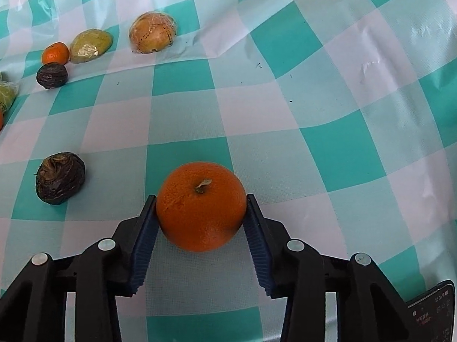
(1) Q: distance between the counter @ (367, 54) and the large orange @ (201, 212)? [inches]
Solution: Roughly 6.1 inches
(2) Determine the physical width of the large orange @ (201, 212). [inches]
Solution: Roughly 1.7 inches
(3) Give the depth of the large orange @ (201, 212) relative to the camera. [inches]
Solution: Roughly 3.7 inches
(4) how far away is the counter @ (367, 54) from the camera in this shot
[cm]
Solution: Roughly 12.5 centimeters
